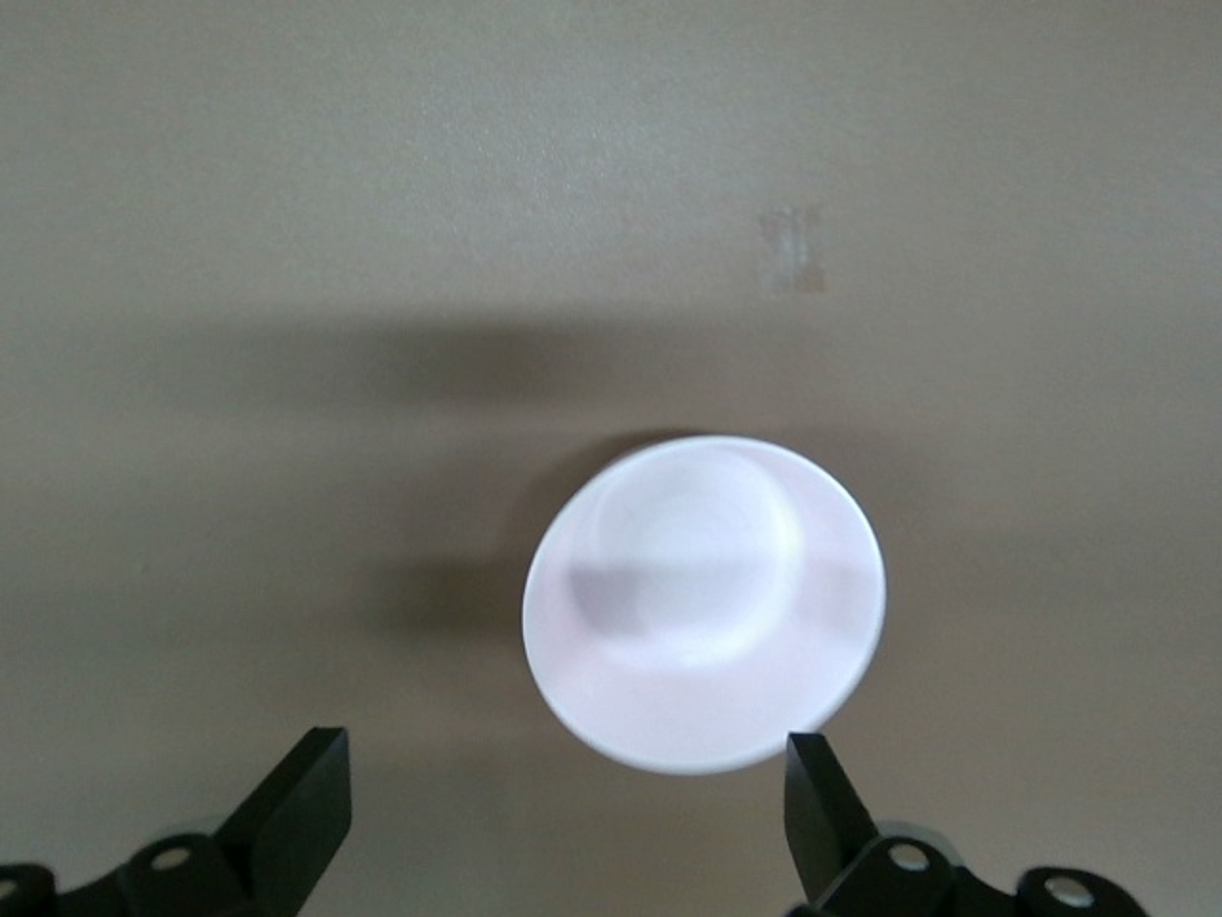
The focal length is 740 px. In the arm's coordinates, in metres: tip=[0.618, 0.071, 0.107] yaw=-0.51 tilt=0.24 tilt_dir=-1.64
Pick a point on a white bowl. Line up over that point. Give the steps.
White bowl: at (701, 606)
Where the gripper would land: (557, 560)
Offset right in the image ≈ 0.054 m
Offset up in the image ≈ -0.027 m
Image right, in the arm's axes = (cos(yaw), sin(yaw)) = (cos(-0.51), sin(-0.51)) = (0.873, -0.488)
Image up, in the arm's axes = (-sin(yaw), cos(yaw)) = (0.488, 0.873)
Move = offset right × image right + offset up × image up = 0.054 × (0.873, -0.488) + (-0.027) × (0.488, 0.873) = (0.034, -0.050) m
Target = tip + move = (0.618, 0.071) + (0.034, -0.050) = (0.652, 0.021) m
Length of the move = √(0.034² + (-0.050)²) = 0.060 m
Already lined up (within 0.02 m)? 0.060 ≥ 0.02, so no
